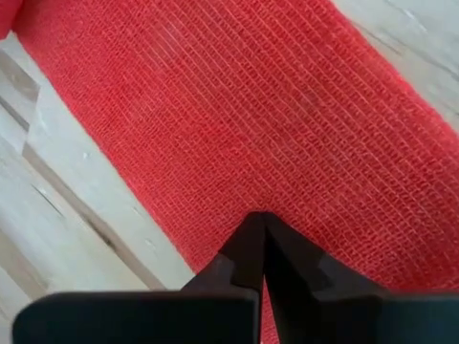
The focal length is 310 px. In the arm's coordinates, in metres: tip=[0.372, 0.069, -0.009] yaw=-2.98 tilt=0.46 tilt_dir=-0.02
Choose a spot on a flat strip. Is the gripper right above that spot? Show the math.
Flat strip: at (325, 192)
Going straight down, the gripper lands at: (265, 226)
Offset right in the picture ≈ 0.020 m
Offset up in the picture ≈ 0.015 m
Picture right, in the arm's axes = (cos(yaw), sin(yaw)) = (cos(-2.98), sin(-2.98)) = (-0.987, -0.161)
Picture up, in the arm's axes = (-sin(yaw), cos(yaw)) = (0.161, -0.987)
Move = offset right × picture right + offset up × picture up = 0.020 × (-0.987, -0.161) + 0.015 × (0.161, -0.987) = (-0.017, -0.018) m
New position = tip + move = (0.372, 0.069) + (-0.017, -0.018) = (0.355, 0.051) m
Length of the move = √((-0.017)² + (-0.018)²) = 0.025 m
Lined up (within 0.02 m)? 0.025 ≥ 0.02, so no
